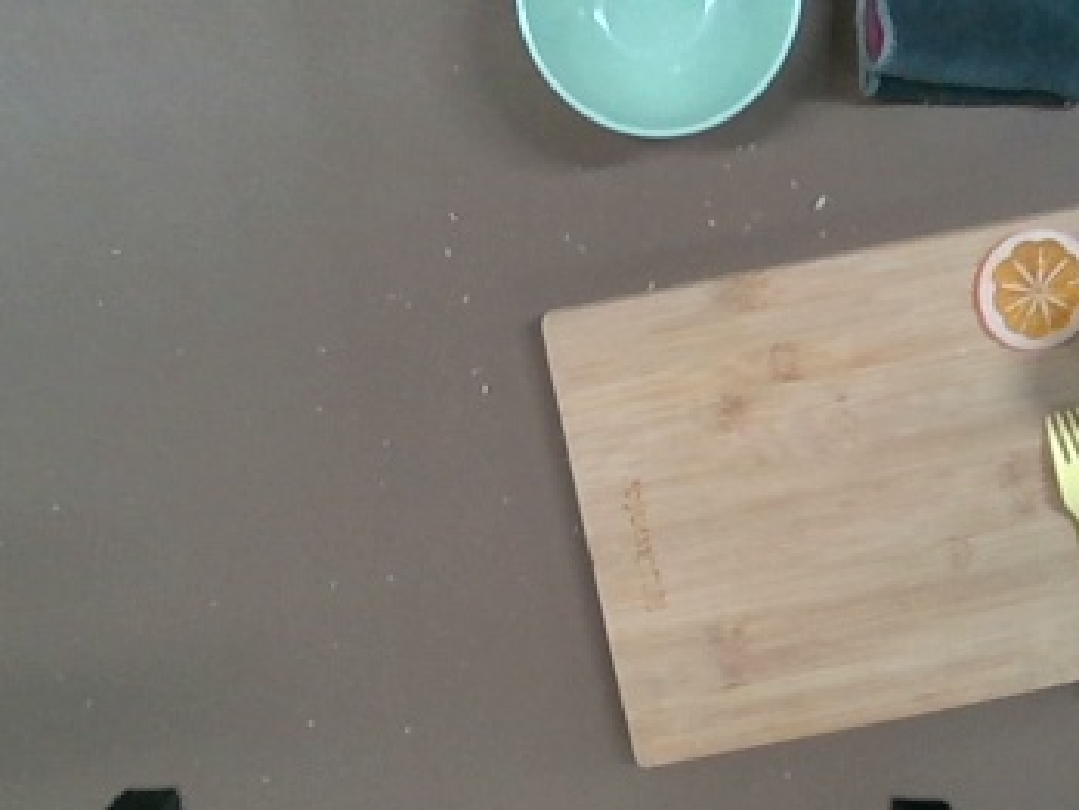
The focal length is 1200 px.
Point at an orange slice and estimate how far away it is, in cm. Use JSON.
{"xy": [1040, 279], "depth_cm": 56.1}
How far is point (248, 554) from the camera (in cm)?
59.5
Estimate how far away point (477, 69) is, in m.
0.555
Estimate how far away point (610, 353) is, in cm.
56.7
